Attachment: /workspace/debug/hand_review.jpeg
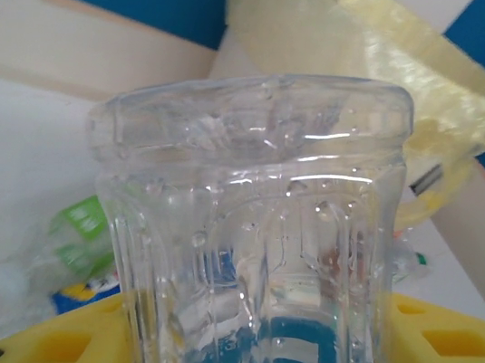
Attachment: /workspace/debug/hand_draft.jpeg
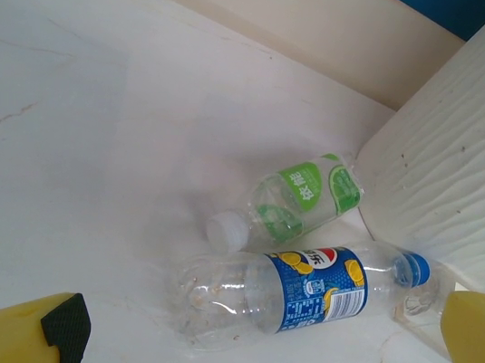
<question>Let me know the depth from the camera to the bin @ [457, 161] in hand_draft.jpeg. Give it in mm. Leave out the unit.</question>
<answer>279</answer>
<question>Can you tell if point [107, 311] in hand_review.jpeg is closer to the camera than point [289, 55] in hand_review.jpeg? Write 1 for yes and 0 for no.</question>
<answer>1</answer>
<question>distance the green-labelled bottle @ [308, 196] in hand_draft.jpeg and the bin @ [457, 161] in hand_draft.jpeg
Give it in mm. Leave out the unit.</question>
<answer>123</answer>
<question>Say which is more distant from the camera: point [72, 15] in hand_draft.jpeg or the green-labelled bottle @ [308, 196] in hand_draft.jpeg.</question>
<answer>point [72, 15] in hand_draft.jpeg</answer>
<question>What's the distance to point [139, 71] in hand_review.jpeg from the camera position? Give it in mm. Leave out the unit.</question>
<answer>498</answer>
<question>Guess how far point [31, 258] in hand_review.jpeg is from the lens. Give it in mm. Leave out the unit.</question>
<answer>327</answer>
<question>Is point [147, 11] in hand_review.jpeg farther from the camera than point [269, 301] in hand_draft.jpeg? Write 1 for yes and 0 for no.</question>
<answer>1</answer>
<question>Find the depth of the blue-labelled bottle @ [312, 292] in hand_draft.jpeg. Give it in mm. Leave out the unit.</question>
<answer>245</answer>
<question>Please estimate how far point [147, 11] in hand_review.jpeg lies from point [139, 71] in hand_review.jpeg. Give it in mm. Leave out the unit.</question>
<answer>84</answer>
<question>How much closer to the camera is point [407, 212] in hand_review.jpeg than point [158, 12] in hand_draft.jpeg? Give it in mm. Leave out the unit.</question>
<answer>122</answer>
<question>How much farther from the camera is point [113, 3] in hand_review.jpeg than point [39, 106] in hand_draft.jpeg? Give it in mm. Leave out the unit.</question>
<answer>128</answer>
